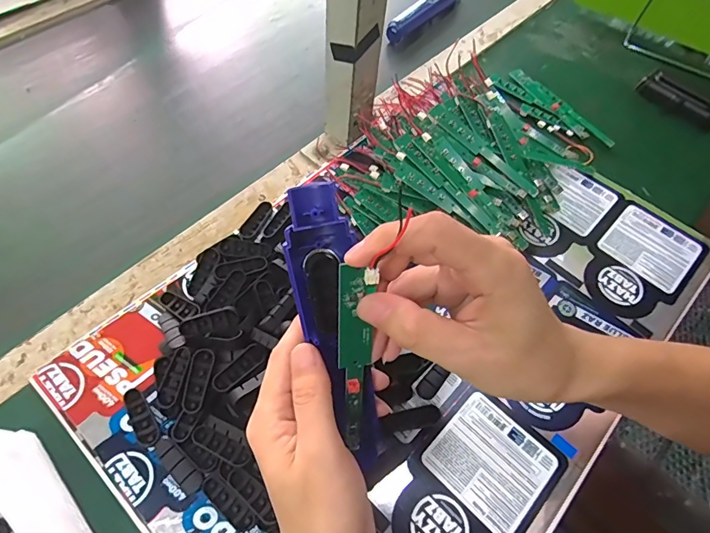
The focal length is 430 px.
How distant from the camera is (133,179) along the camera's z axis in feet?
1.64

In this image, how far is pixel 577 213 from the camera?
484 mm

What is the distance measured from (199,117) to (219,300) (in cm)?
29.3

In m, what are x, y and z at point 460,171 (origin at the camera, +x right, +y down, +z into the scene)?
(0.109, -0.099, 0.450)

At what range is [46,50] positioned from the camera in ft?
1.92

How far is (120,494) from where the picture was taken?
331 millimetres

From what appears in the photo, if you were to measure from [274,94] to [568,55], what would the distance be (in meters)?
0.44

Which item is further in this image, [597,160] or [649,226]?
[597,160]

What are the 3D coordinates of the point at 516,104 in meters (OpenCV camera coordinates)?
(0.218, -0.218, 0.587)

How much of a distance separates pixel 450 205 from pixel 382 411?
234 mm

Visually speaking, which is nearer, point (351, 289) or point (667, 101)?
point (351, 289)

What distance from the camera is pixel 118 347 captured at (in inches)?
14.84

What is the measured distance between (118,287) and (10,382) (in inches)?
4.46

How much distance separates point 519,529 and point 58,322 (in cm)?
42.9

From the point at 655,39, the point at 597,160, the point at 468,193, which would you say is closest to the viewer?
the point at 468,193

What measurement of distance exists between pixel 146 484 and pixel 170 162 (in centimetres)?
35.2

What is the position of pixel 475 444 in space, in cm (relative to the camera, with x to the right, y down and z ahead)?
(9.9, 14.6, 35.7)

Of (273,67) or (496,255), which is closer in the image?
(496,255)

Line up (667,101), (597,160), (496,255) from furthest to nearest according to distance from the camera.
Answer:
1. (667,101)
2. (597,160)
3. (496,255)

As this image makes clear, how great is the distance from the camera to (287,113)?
56.8 centimetres

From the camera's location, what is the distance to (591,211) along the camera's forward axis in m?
0.49

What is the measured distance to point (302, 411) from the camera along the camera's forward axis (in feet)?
0.76

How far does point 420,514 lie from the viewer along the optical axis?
330 mm
